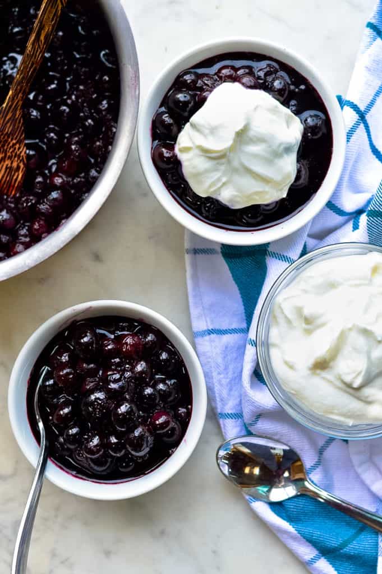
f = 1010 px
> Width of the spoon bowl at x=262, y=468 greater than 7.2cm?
no
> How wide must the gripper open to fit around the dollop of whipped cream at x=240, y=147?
about 5.9cm
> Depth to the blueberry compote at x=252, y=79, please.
about 47.7cm
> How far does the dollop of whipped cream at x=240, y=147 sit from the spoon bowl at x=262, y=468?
about 16.1cm
